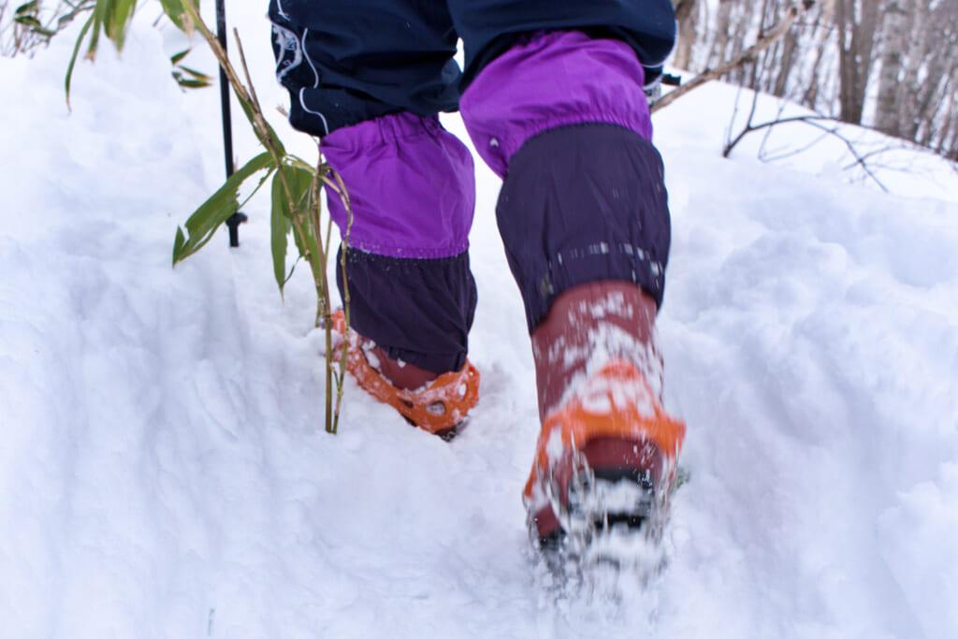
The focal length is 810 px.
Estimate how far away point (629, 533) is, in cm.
75.0
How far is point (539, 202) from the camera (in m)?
0.82
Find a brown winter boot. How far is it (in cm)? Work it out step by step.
Position in the image: (600, 416)
Edges: (587, 542), (605, 281)
Size in the image = √((605 − 587)² + (542 − 281)²) = 262 px
Actual size ≈ 24.0 cm
Distance from the camera = focal length × actual size / size in the image = 810 × 24.0 / 262 = 74.2 cm
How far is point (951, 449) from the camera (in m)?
1.06
